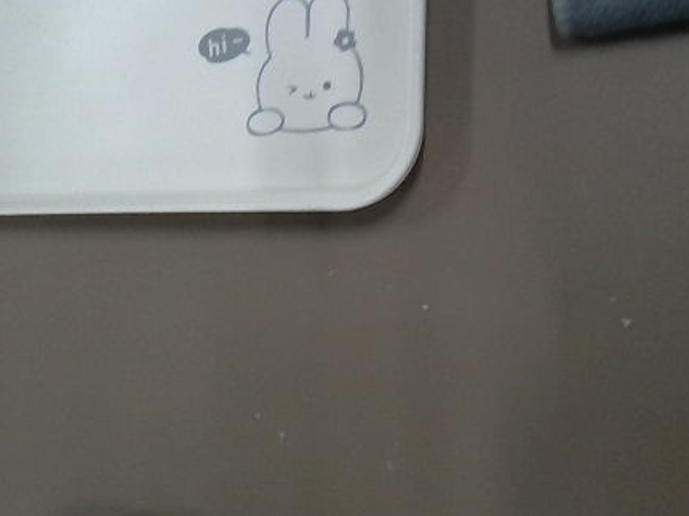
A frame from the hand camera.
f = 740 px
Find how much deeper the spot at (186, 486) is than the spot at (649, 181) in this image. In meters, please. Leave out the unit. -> 0.087
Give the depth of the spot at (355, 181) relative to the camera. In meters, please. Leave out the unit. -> 0.319
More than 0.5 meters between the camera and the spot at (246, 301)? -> Nope.
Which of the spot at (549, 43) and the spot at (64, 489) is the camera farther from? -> spot at (64, 489)
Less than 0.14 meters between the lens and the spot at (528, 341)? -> Nope.
